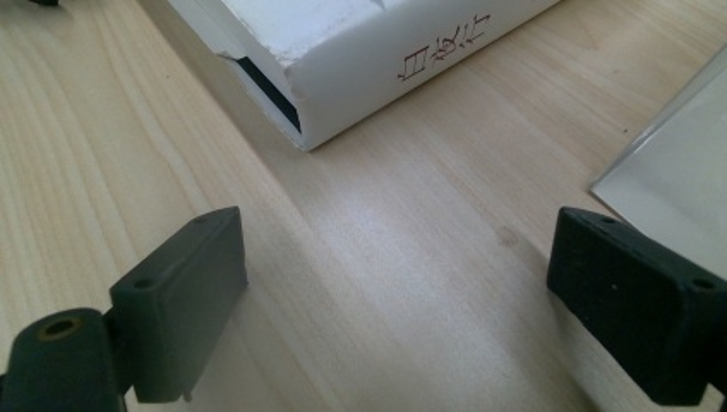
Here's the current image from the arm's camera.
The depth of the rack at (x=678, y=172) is 12 cm.
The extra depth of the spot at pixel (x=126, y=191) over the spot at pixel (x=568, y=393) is 3 cm.
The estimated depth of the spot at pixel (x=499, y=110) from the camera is 13 cm.
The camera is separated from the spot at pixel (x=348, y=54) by 10 cm.
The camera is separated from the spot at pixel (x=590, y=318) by 8 cm.
